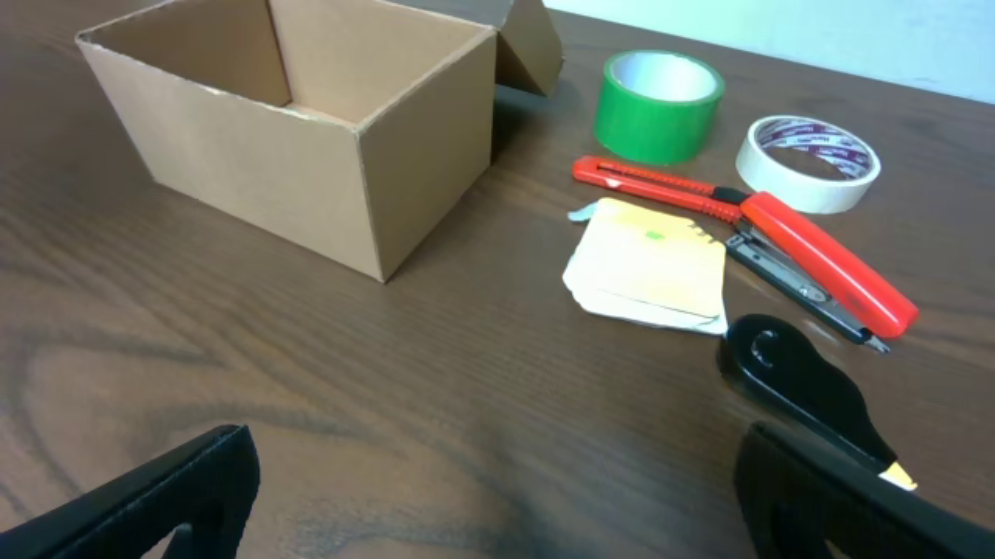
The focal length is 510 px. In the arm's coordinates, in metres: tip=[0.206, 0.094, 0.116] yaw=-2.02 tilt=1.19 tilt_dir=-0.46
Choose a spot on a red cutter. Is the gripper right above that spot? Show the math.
Red cutter: pixel (785, 249)
Where the gripper would land: below the picture
Gap right in the picture ≈ 0.165 m
Gap up in the picture ≈ 0.166 m
Picture right, in the arm's axes = (cos(yaw), sin(yaw)) = (cos(-2.02), sin(-2.02)) = (-0.434, -0.901)
Picture up, in the arm's axes = (-sin(yaw), cos(yaw)) = (0.901, -0.434)
Move = gap right · picture right + gap up · picture up = 0.165 · (-0.434, -0.901) + 0.166 · (0.901, -0.434) = (0.078, -0.221) m
Goal = tip + move = (0.206, 0.094) + (0.078, -0.221) = (0.284, -0.127) m
Distance to move = √(0.078² + (-0.221)²) = 0.234 m
Lined up (within 0.02 m)? 0.234 ≥ 0.02, so no
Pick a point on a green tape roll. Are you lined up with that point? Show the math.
Green tape roll: pixel (661, 132)
Where the gripper would land: below the picture
Gap right in the picture ≈ 0.122 m
Gap up in the picture ≈ 0.284 m
Picture right, in the arm's axes = (cos(yaw), sin(yaw)) = (cos(-2.02), sin(-2.02)) = (-0.434, -0.901)
Picture up, in the arm's axes = (-sin(yaw), cos(yaw)) = (0.901, -0.434)
Move = gap right · picture right + gap up · picture up = 0.122 · (-0.434, -0.901) + 0.284 · (0.901, -0.434) = (0.203, -0.233) m
Goal = tip + move = (0.206, 0.094) + (0.203, -0.233) = (0.409, -0.139) m
Distance to move = √(0.203² + (-0.233)²) = 0.309 m
Lined up (within 0.02 m)? 0.309 ≥ 0.02, so no
